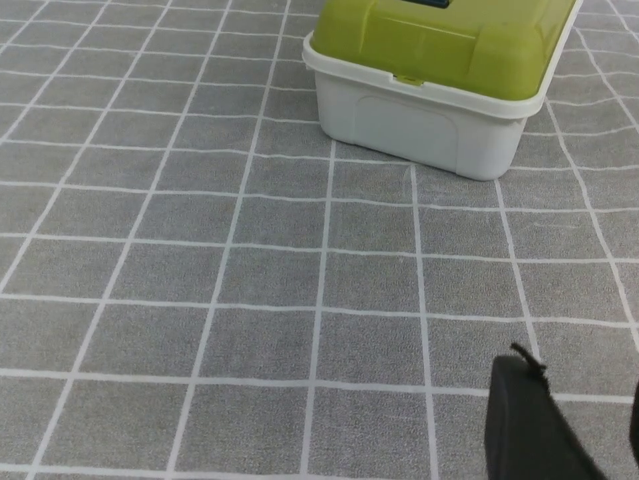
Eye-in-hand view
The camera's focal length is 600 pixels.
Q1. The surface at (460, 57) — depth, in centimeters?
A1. 29.1 cm

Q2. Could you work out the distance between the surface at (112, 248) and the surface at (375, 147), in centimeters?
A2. 15.4 cm

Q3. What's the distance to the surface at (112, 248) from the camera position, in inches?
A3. 11.3 in

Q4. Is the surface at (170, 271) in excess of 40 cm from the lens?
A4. nope

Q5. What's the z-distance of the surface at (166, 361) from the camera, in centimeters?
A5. 24.2 cm

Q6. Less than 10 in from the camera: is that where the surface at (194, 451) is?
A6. yep

